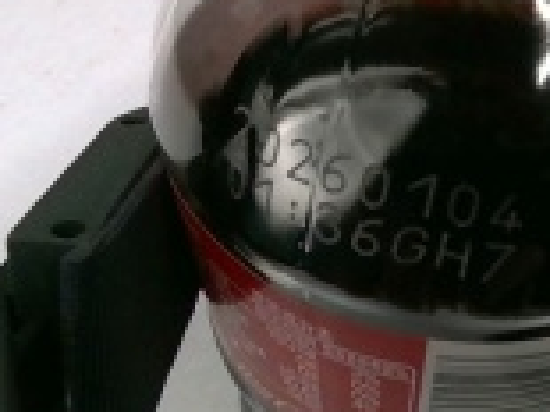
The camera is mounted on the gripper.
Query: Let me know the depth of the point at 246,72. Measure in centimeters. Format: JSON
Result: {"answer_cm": 7.4}
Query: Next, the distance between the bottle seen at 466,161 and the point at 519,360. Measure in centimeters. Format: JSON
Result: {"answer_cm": 2.0}
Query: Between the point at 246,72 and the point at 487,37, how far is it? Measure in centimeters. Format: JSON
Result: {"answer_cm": 2.3}
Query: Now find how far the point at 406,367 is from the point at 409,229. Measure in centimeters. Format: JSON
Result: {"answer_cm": 1.4}
